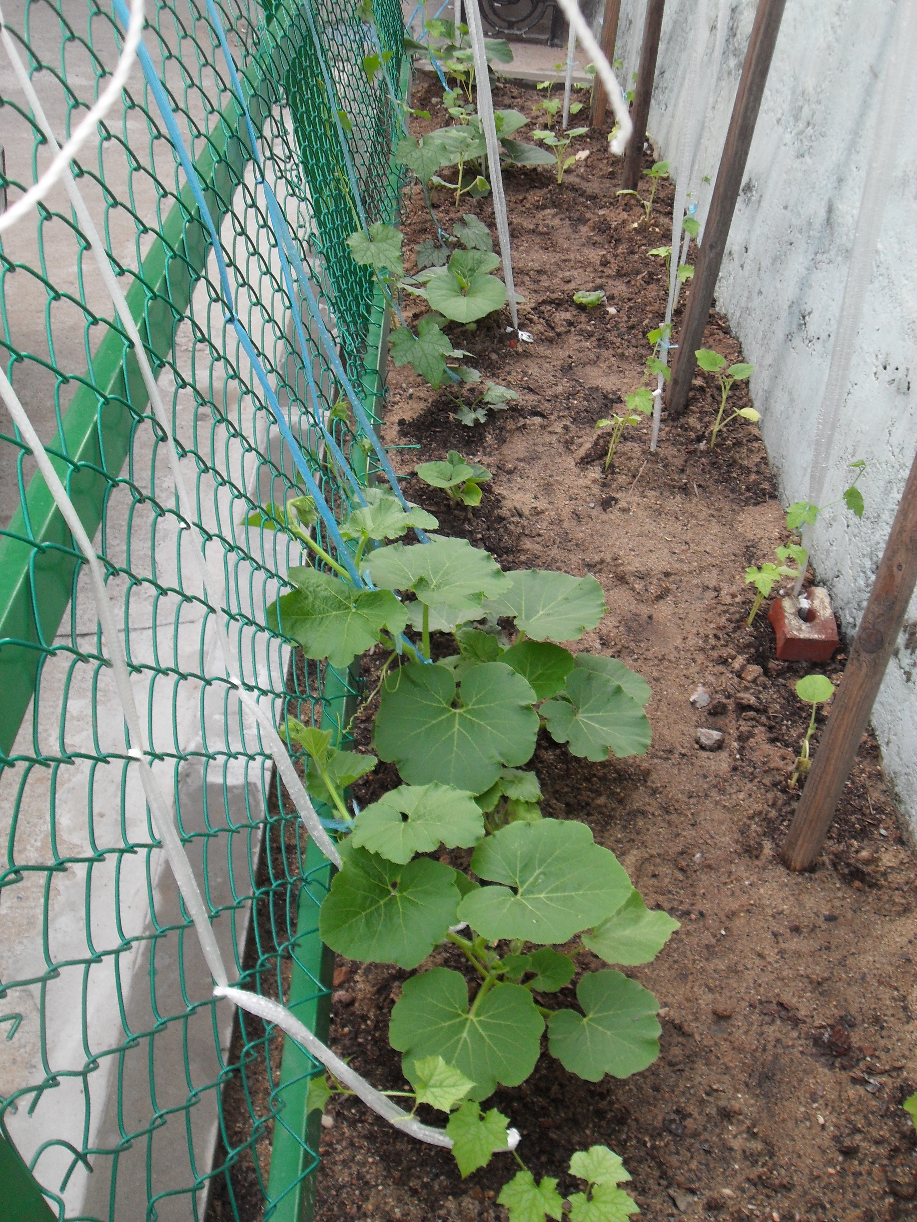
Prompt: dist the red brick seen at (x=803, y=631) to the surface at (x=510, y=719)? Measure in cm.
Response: Looks like 55.1 centimeters.

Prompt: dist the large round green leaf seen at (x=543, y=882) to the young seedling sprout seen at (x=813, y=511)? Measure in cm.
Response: Looks like 72.5 centimeters.

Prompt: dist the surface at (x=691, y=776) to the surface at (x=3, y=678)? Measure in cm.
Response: Looks like 97.1 centimeters.

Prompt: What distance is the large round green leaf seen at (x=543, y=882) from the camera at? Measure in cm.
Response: Maybe 120.2 centimeters.

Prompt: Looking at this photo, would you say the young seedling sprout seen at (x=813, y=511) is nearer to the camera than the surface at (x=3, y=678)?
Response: No

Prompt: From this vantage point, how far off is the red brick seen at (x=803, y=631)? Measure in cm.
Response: Close to 166.7 centimeters.

